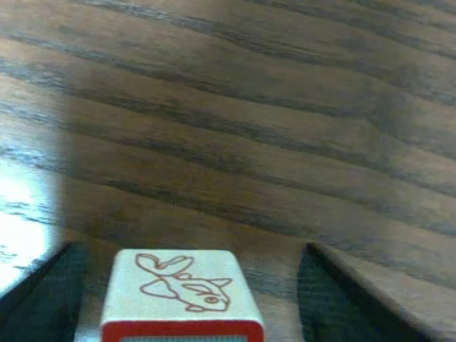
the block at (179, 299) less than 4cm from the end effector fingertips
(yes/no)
yes

